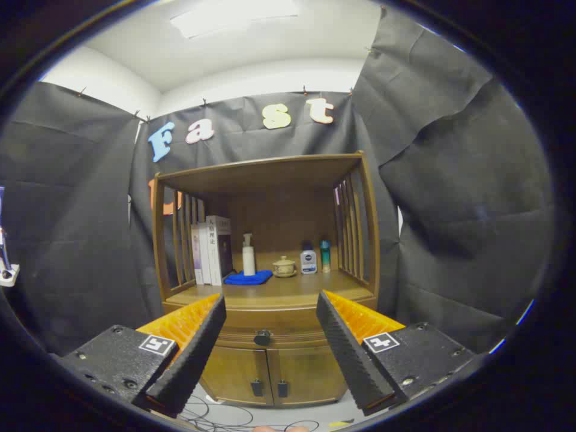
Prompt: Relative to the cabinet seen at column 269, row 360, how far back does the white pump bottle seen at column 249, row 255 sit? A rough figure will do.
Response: I'd say 352 mm.

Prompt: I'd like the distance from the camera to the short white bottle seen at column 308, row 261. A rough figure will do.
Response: That's 709 mm.

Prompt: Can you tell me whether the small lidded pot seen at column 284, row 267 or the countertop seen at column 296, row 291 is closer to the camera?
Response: The countertop is nearer.

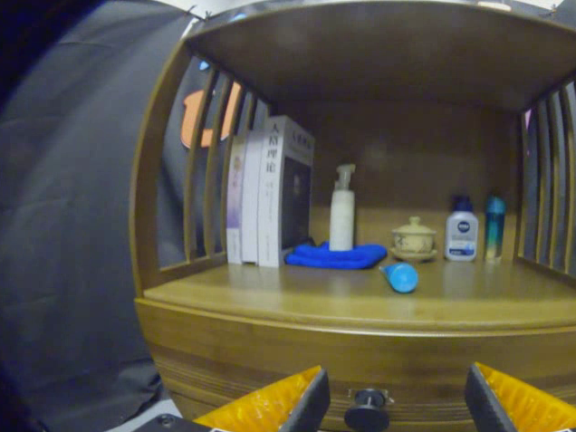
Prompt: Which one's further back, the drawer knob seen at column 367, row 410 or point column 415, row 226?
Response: It's point column 415, row 226.

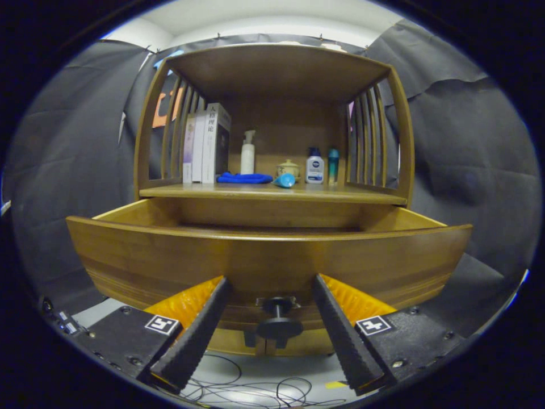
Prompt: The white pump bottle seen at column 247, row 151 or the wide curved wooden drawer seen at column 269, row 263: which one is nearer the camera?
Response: The wide curved wooden drawer is closer.

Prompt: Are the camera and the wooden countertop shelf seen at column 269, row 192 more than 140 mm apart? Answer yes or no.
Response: Yes

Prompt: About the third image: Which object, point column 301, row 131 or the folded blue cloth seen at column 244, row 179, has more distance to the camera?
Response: That would be point column 301, row 131.

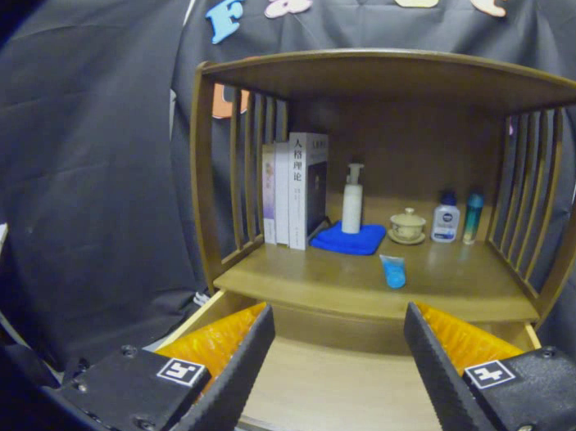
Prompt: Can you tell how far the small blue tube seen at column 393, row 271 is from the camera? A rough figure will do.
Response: That's 415 mm.

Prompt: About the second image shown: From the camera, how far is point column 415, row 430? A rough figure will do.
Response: That's 174 mm.

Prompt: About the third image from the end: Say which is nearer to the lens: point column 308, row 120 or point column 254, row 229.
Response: It's point column 254, row 229.

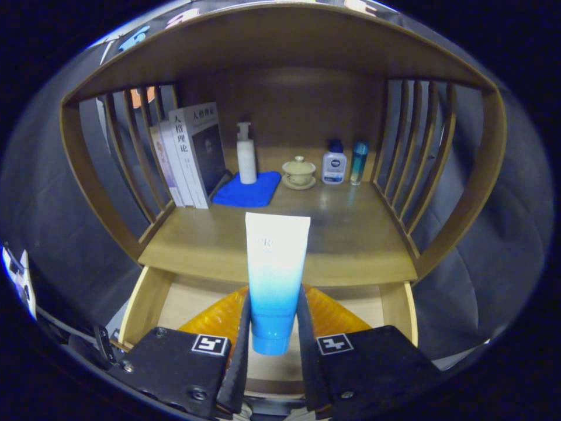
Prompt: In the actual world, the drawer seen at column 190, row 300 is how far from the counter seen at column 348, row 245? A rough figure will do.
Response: That's roughly 353 mm.

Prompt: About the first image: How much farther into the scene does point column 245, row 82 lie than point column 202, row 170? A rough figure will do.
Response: 1089 mm more distance.

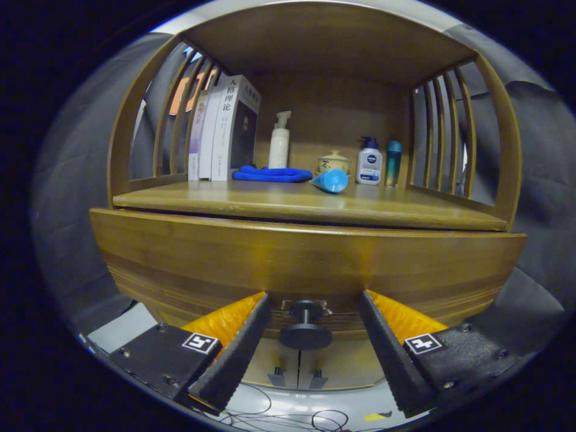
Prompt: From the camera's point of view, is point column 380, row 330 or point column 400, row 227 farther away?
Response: Point column 400, row 227.

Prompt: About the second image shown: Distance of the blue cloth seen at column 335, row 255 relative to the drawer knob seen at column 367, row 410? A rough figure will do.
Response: That's roughly 399 mm.

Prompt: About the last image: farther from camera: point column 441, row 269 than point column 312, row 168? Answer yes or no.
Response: No

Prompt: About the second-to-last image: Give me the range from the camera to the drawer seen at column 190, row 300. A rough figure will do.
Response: I'd estimate 332 mm.

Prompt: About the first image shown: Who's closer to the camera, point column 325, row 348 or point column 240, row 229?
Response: The nearer one is point column 325, row 348.

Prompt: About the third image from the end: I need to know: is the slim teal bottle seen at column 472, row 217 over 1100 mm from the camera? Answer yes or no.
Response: No

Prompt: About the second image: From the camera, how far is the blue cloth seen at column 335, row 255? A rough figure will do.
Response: 538 mm from the camera.

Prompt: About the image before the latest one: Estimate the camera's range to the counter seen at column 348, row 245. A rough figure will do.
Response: It's about 315 mm away.

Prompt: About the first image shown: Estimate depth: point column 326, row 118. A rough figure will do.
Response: It's about 1206 mm away.

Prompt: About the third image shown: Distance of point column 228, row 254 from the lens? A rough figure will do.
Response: 137 mm.

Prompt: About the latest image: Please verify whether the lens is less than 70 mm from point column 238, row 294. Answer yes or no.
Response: No

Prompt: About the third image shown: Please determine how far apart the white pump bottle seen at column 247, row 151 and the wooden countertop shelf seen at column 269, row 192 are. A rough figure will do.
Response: Just about 332 mm.

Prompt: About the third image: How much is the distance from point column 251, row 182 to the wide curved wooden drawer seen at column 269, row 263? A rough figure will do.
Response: About 366 mm apart.

